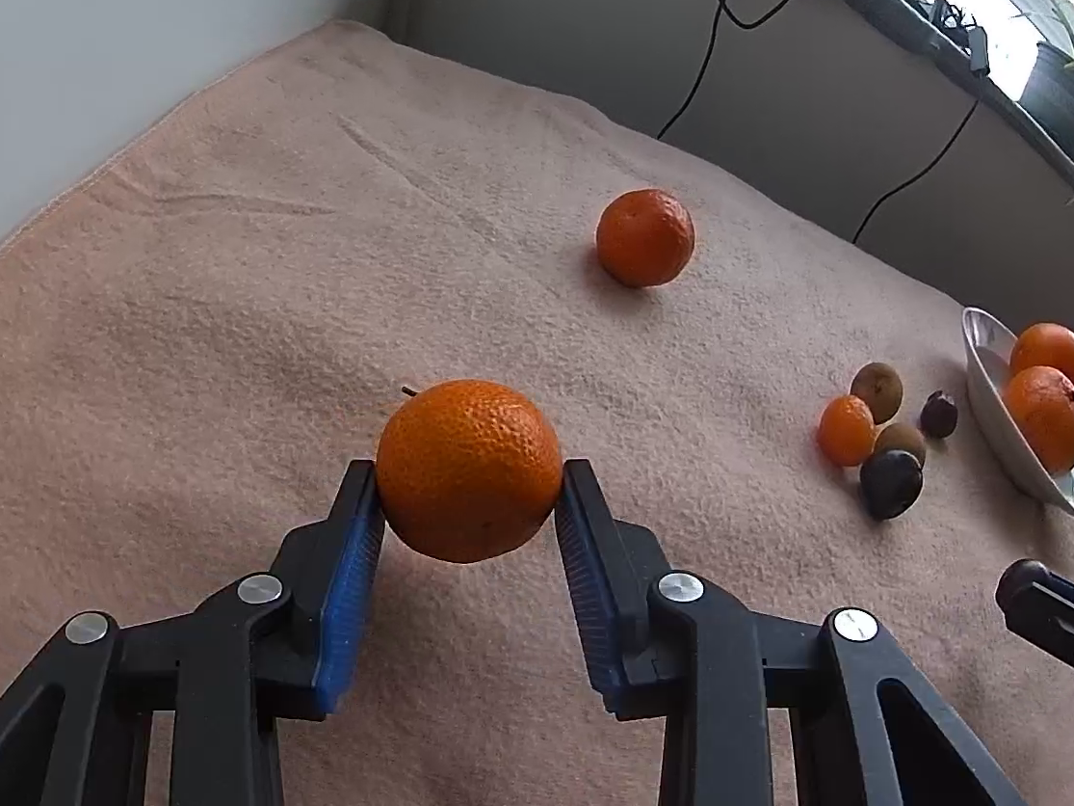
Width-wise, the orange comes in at 0.036 metres.
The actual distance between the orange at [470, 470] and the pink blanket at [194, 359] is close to 0.089 metres.
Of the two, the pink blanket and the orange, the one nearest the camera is the orange.
